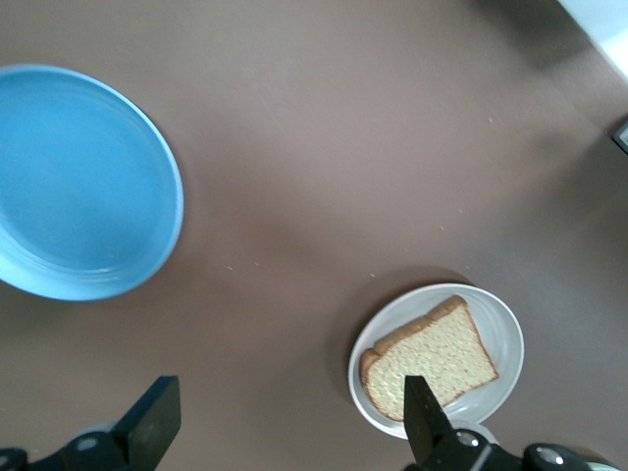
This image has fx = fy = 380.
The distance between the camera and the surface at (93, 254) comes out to 35.6 cm.
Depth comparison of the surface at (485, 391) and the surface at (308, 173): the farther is the surface at (485, 391).
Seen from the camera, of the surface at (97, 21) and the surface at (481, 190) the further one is the surface at (481, 190).
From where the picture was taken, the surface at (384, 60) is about 34.2 cm away.
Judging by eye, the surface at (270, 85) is 33.8 cm from the camera.
